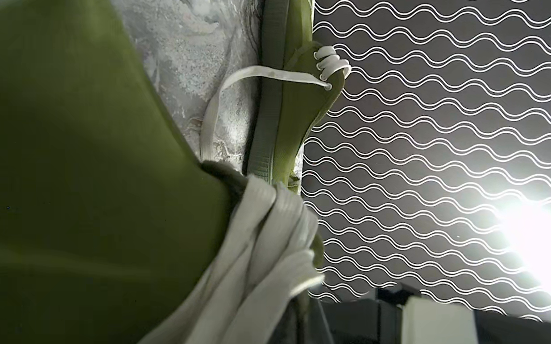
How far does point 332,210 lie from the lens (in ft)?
2.465

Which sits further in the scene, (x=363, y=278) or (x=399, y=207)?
(x=363, y=278)

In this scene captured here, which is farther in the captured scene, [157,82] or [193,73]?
[193,73]

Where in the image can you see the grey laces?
(250, 262)

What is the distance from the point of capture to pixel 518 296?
673 millimetres

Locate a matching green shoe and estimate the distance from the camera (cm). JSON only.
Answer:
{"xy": [287, 77], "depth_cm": 27.4}

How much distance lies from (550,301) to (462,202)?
0.981 feet

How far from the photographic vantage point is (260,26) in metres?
0.316

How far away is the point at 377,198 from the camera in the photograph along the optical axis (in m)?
0.704

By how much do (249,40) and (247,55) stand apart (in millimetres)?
14

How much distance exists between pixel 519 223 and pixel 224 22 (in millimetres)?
722

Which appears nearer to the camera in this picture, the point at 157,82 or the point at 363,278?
the point at 157,82

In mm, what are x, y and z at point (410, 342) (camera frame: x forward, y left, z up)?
(128, -57, -67)

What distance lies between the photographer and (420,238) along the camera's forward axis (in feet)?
2.299

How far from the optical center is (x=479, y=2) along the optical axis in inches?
20.19

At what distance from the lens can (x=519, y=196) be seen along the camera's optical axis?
1.975 ft

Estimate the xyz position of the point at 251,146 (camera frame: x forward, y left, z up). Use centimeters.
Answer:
(32.8, 2.5, 2.7)

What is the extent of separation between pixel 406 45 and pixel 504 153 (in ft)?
0.973

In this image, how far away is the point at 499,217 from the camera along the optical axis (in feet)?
2.064
